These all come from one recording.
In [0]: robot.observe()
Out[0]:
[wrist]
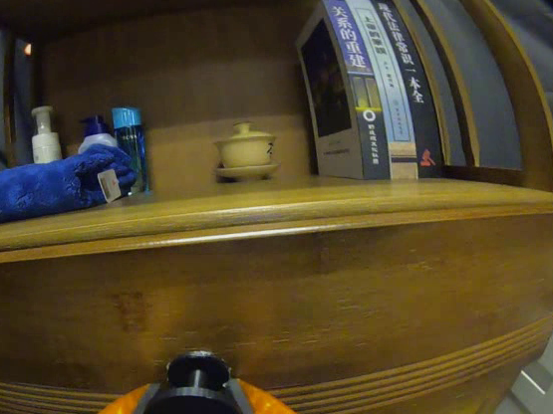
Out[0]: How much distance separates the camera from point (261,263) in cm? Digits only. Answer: 12.9
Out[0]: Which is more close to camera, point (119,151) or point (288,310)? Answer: point (288,310)
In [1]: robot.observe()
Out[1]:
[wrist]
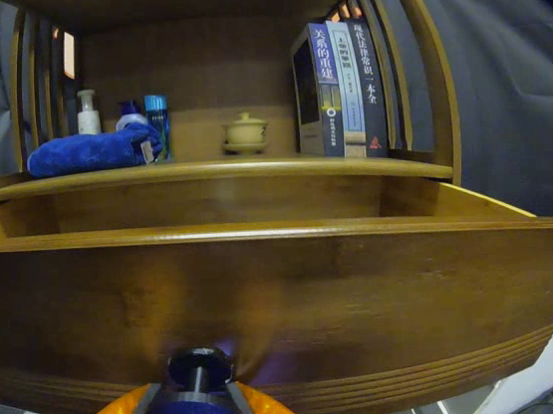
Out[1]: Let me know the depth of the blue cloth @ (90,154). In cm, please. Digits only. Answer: 37.9
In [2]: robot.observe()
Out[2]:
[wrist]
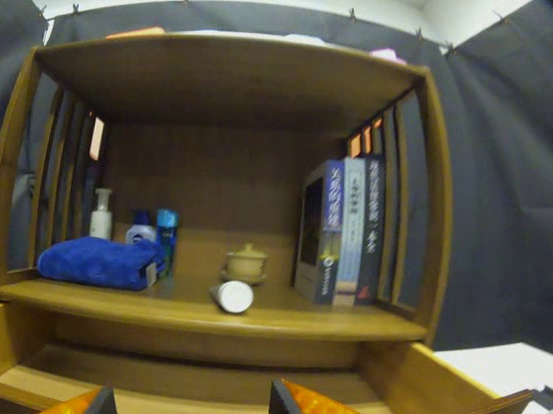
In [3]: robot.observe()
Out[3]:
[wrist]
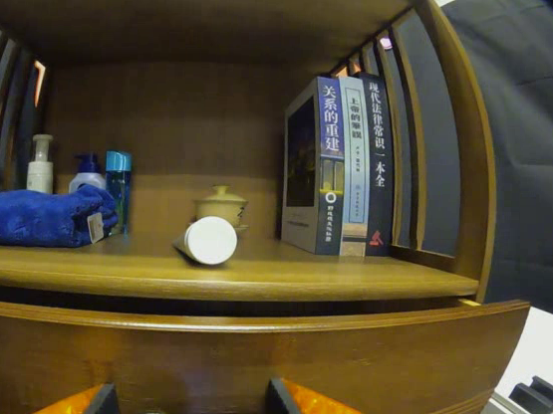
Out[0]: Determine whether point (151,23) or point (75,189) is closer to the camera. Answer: point (75,189)
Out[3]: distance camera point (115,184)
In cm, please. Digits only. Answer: 45.5
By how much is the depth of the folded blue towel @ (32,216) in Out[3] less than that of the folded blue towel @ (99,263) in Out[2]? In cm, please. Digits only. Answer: 14.0
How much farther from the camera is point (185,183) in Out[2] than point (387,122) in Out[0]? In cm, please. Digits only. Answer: 36.4
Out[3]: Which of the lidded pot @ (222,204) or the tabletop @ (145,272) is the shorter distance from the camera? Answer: tabletop
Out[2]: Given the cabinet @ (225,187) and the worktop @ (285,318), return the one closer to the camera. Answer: worktop
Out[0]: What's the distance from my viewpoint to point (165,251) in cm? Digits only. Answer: 12.2
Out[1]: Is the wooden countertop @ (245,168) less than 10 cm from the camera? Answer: No.
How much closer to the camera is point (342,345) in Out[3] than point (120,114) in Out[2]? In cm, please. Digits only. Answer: 45.8
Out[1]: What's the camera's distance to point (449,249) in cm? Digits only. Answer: 14.1
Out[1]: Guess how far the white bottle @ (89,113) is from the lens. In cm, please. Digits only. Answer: 54.4
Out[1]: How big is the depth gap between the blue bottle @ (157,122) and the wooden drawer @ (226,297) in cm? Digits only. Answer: 44.0
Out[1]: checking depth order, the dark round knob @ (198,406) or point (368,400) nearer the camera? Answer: dark round knob @ (198,406)
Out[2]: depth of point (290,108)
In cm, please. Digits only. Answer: 59.4
